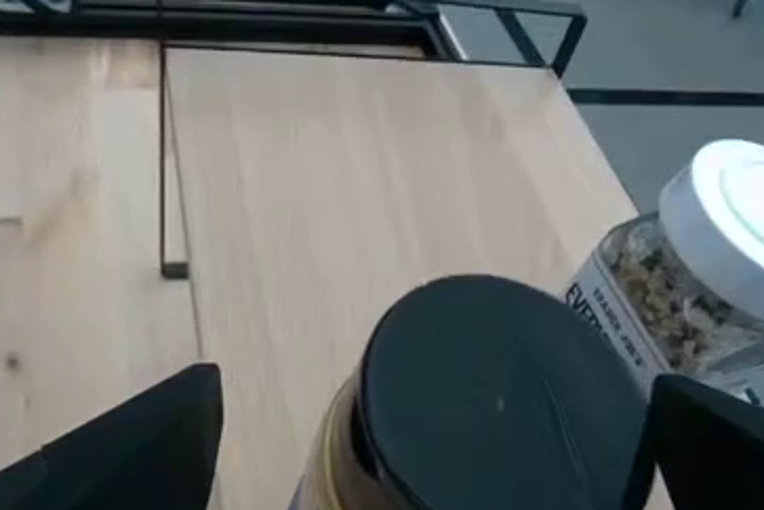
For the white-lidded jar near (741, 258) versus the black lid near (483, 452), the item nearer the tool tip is the black lid.
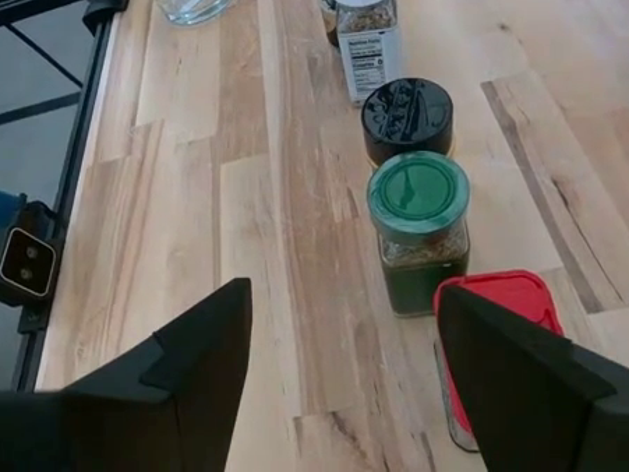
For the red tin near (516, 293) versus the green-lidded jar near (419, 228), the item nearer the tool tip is the green-lidded jar.
